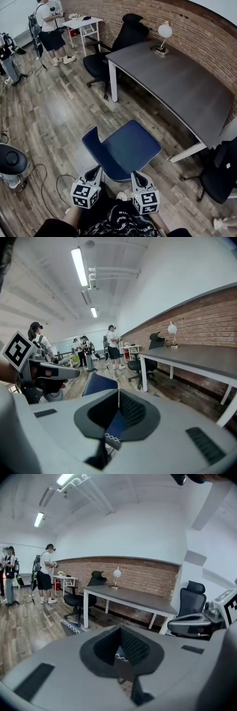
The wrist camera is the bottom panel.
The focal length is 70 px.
Input: What depth does the camera see the spot at <132, 550> at? Round it.
Output: 122 cm
Input: Can you measure the spot at <80, 572> to the spot at <162, 569>? Round it.
Output: 223 cm
Input: Depth of the spot at <64, 543> minus depth of the spot at <81, 534>? Round it.
Output: 47 cm
Input: Which is nearer to us in this shot, the spot at <162, 569> or the spot at <80, 572>?
Output: the spot at <162, 569>
Input: Need depth of the spot at <135, 582> from the camera. Round it.
Output: 142 cm
